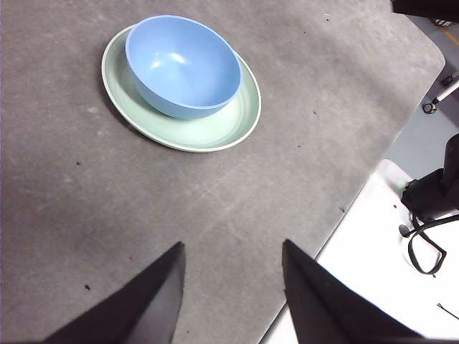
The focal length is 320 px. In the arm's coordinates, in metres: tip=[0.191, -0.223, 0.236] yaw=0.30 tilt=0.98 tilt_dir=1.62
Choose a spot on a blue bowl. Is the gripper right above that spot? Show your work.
Blue bowl: at (185, 68)
Spot straight below the gripper: (155, 328)
Error right in the picture ≈ -0.005 m (measured parallel to the ground, though from here the point appears right of the landing spot)
Error up in the picture ≈ 0.313 m
Picture right, in the arm's axes = (cos(yaw), sin(yaw)) = (cos(0.30), sin(0.30)) = (0.955, 0.296)
Picture up, in the arm's axes = (-sin(yaw), cos(yaw)) = (-0.296, 0.955)
Move = error right × picture right + error up × picture up = -0.005 × (0.955, 0.296) + 0.313 × (-0.296, 0.955) = (-0.097, 0.297) m
Goal = tip + move = (0.191, -0.223) + (-0.097, 0.297) = (0.094, 0.074) m
Distance to move = √((-0.097)² + 0.297²) = 0.312 m
Lined up (within 0.02 m)? 0.312 ≥ 0.02, so no
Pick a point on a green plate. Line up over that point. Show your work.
Green plate: at (217, 132)
Spot straight below the gripper: (155, 328)
Error right in the picture ≈ 0.047 m
Error up in the picture ≈ 0.227 m
Picture right, in the arm's axes = (cos(yaw), sin(yaw)) = (cos(0.30), sin(0.30)) = (0.955, 0.296)
Picture up, in the arm's axes = (-sin(yaw), cos(yaw)) = (-0.296, 0.955)
Move = error right × picture right + error up × picture up = 0.047 × (0.955, 0.296) + 0.227 × (-0.296, 0.955) = (-0.022, 0.231) m
Goal = tip + move = (0.191, -0.223) + (-0.022, 0.231) = (0.169, 0.008) m
Distance to move = √((-0.022)² + 0.231²) = 0.232 m
Lined up to begin with (within 0.02 m)? 0.232 ≥ 0.02, so no
